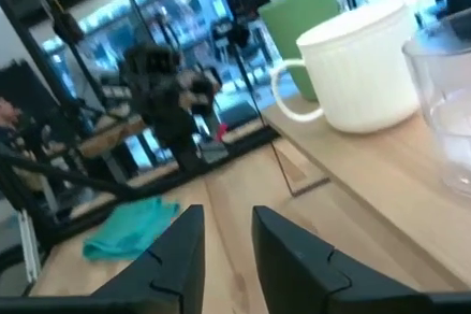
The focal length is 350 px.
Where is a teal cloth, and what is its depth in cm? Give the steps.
Location: (138, 220)
Opposite edges: (101, 259), (160, 198)
Size in the image = √((160 − 101)² + (259 − 198)²) = 85 px
Real size ≈ 15.8 cm
Distance = focal length × real size / size in the image = 350 × 15.8 / 85 = 65.1 cm
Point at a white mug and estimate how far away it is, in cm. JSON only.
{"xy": [353, 58], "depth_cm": 25.8}
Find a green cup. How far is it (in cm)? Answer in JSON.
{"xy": [296, 12], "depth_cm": 36.3}
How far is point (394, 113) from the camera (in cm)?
27.6
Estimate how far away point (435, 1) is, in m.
3.831
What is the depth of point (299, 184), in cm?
56.1
